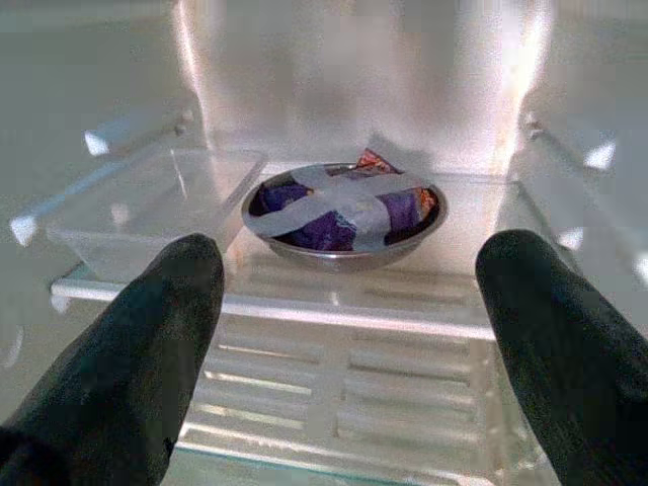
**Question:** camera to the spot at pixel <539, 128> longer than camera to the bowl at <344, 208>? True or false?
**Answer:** True.

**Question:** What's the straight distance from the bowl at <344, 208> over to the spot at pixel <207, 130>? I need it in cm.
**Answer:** 23 cm.

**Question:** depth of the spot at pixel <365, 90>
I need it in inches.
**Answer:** 15 in.

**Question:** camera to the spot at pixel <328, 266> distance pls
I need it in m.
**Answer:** 0.28 m.

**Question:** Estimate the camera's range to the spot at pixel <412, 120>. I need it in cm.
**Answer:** 40 cm.

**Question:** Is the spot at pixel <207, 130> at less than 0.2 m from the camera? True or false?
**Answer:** False.

